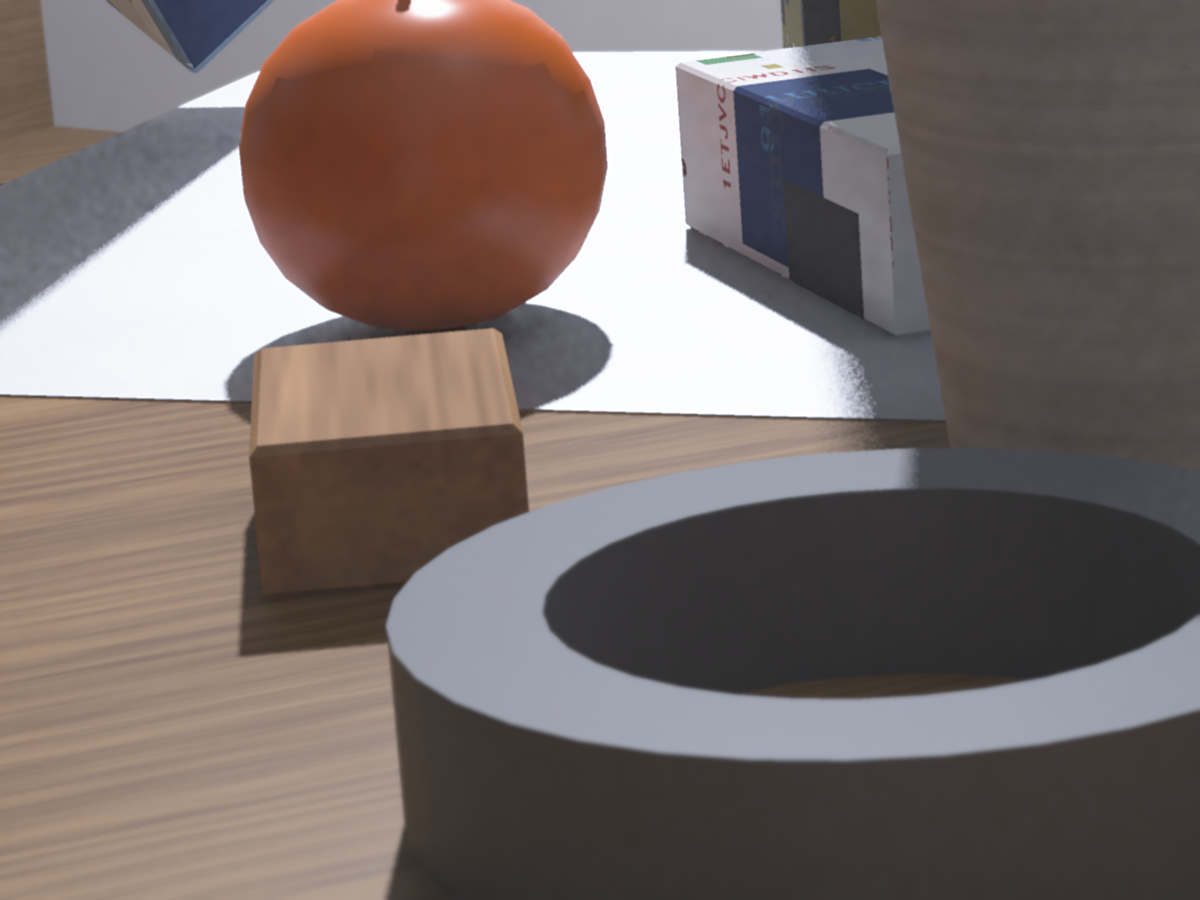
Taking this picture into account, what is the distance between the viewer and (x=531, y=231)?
25.04 inches

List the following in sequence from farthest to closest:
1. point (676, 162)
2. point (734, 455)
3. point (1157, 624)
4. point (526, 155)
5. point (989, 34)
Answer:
point (676, 162) > point (526, 155) > point (734, 455) > point (989, 34) > point (1157, 624)

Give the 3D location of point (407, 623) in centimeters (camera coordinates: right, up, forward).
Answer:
(-2.2, -2.0, 42.6)

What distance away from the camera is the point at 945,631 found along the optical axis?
18.41 inches

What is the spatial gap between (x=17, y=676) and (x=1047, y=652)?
134 millimetres

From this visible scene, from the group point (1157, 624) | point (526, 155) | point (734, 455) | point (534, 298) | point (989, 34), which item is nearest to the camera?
point (1157, 624)

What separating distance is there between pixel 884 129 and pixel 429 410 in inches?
5.65

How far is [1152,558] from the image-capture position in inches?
17.54

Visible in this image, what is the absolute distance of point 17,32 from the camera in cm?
489.2

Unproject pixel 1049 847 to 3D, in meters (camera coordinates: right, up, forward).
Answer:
(0.045, -0.040, 0.378)

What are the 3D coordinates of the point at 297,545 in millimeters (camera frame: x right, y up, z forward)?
(-41, -13, 515)

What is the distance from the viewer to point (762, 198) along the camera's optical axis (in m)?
0.681

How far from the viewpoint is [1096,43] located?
0.499 m

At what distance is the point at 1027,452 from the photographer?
47.5 cm

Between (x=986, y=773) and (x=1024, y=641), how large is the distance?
90 mm

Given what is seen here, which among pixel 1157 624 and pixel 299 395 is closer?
pixel 1157 624

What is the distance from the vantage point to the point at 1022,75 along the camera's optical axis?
0.505 meters

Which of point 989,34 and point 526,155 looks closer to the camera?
point 989,34

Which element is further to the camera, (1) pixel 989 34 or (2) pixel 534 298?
(2) pixel 534 298

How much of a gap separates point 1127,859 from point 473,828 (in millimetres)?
70

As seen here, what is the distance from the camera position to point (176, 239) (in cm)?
74.7

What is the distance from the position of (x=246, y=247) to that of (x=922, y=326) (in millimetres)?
162

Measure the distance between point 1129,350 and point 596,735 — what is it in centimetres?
15.3
